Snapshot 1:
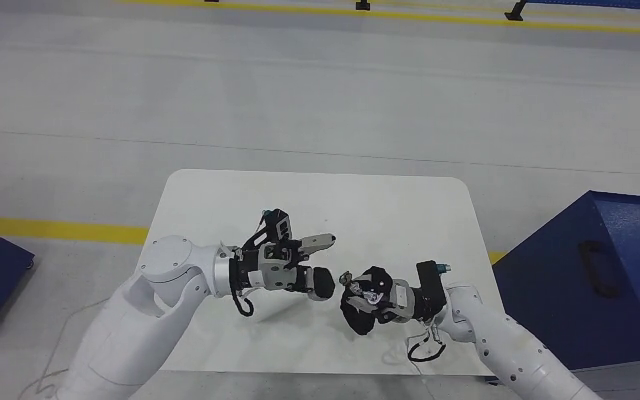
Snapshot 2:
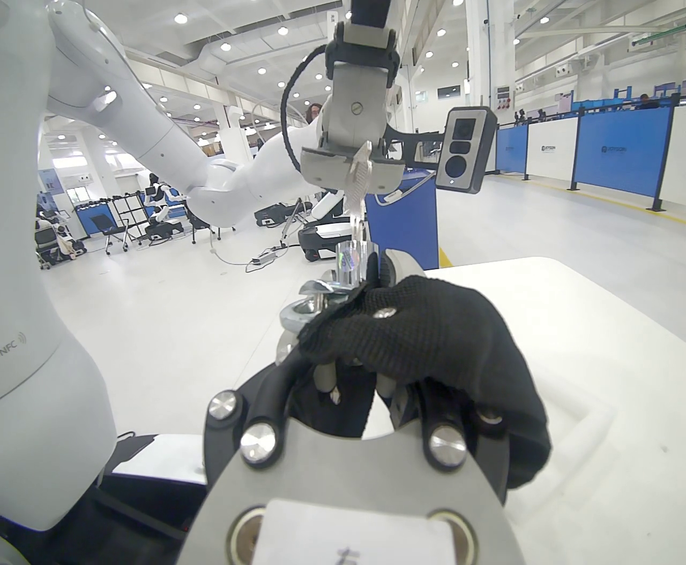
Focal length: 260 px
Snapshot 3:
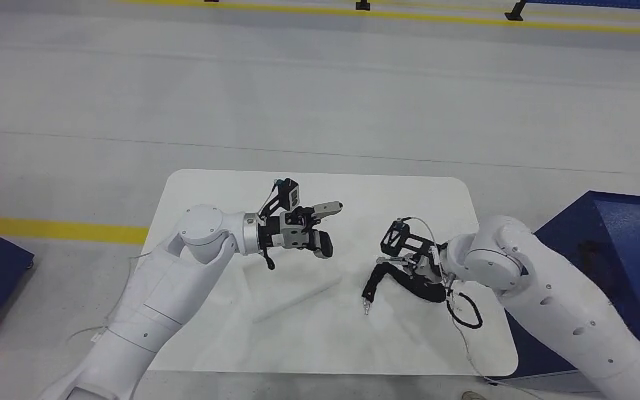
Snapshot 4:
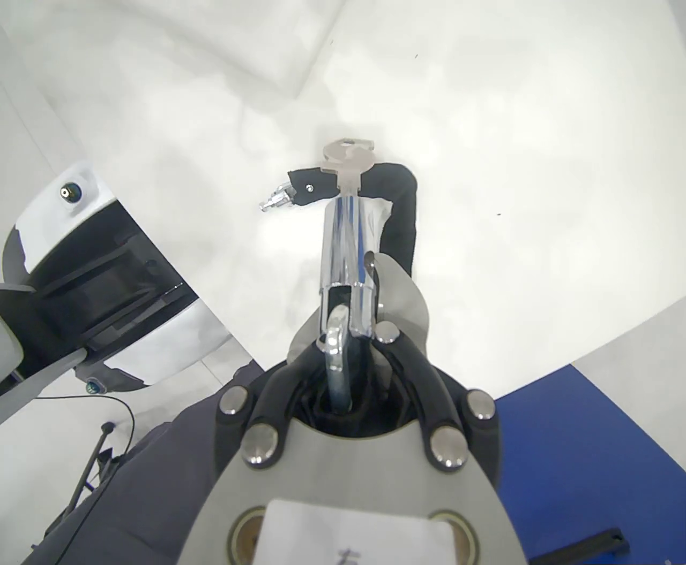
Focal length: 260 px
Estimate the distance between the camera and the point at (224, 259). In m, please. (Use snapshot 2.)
Approx. 3.37 metres
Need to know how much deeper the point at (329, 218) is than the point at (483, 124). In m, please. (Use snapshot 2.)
Approx. 2.60 metres
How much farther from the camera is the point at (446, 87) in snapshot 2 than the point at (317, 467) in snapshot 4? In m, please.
5.32 metres
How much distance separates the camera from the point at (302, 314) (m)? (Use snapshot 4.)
Approx. 0.30 metres
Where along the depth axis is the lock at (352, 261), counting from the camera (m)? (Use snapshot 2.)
Approx. 0.10 metres
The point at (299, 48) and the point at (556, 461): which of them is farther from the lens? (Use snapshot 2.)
The point at (299, 48)
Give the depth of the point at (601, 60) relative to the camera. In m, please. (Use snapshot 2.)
Approx. 4.05 metres
